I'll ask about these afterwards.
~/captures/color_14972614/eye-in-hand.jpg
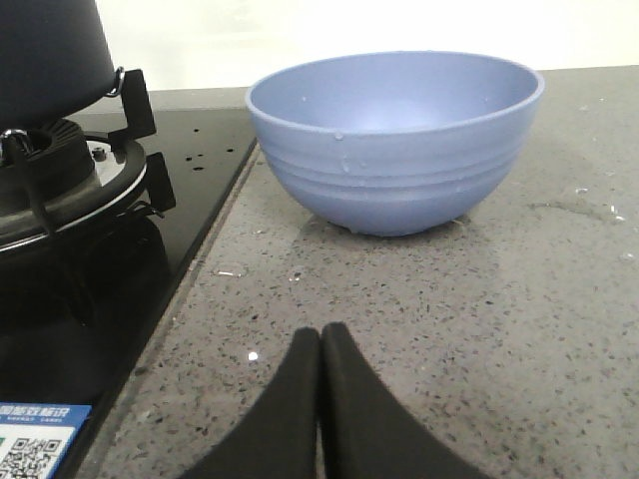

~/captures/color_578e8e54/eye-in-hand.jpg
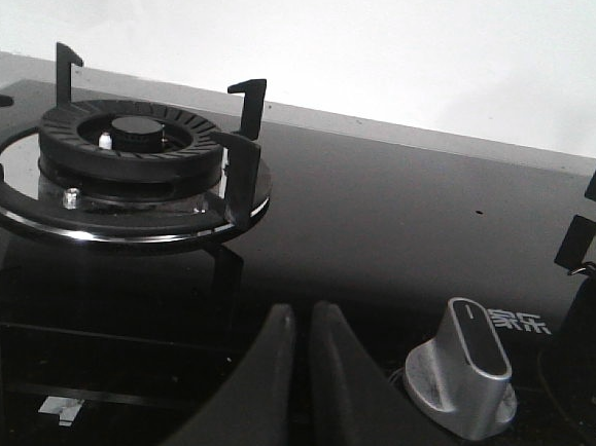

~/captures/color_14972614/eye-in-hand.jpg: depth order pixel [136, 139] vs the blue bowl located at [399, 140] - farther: pixel [136, 139]
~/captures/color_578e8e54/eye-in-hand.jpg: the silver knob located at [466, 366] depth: 7.0 in
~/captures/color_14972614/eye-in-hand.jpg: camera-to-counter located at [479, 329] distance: 7.8 in
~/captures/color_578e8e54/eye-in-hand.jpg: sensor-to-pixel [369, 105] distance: 22.9 in
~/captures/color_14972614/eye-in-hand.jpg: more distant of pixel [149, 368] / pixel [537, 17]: pixel [537, 17]
